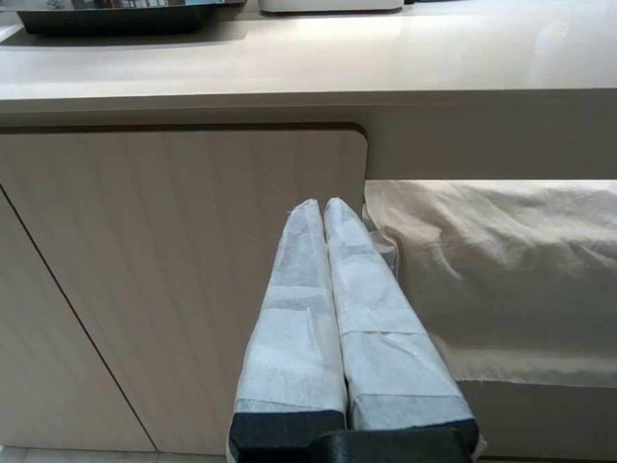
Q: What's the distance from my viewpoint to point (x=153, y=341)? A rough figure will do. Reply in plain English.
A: In camera coordinates, point (x=153, y=341) has a depth of 69 centimeters.
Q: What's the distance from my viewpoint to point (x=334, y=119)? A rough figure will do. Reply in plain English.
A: In camera coordinates, point (x=334, y=119) has a depth of 45 centimeters.
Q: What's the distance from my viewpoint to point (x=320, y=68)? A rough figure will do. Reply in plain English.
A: In camera coordinates, point (x=320, y=68) has a depth of 46 centimeters.
